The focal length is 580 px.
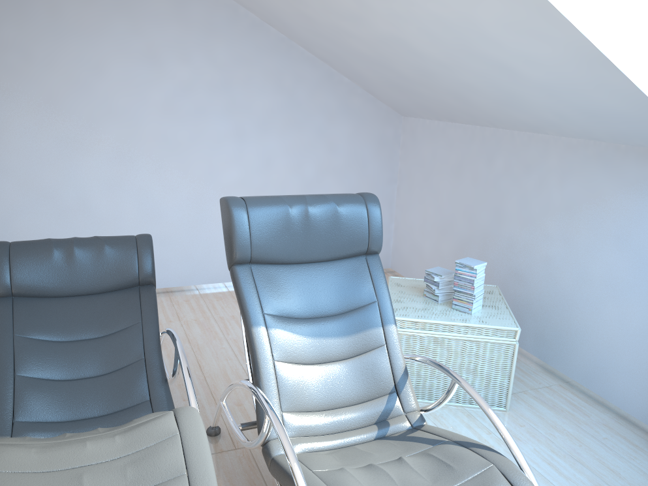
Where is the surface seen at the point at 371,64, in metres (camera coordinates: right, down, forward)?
(0.35, -1.30, 4.20)

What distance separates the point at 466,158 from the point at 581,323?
5.10 feet

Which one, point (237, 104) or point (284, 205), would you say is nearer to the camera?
point (284, 205)

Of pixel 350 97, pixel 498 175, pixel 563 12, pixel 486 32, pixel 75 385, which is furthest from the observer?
pixel 350 97

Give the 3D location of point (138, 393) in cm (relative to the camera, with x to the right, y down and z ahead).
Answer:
(-80, 64, 249)

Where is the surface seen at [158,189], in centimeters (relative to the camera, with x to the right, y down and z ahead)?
(-132, -43, 463)

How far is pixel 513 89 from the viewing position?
323cm

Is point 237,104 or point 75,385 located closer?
point 75,385

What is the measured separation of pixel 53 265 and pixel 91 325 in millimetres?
356

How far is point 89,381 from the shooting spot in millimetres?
2506

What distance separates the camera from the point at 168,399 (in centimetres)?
249

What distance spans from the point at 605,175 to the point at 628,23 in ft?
3.72

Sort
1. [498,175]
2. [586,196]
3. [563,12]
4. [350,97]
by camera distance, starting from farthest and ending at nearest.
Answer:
[350,97] > [498,175] > [586,196] > [563,12]

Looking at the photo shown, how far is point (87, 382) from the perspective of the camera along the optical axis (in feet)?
8.21

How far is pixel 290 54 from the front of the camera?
4.76 meters

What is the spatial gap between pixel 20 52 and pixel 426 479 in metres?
3.87

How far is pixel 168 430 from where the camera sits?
175 centimetres

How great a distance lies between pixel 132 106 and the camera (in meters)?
4.40

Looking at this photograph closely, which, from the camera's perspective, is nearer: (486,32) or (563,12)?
(563,12)

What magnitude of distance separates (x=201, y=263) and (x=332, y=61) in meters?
2.01

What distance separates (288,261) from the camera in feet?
8.46

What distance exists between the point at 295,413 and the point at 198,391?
1.21 m

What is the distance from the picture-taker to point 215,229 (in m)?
4.90
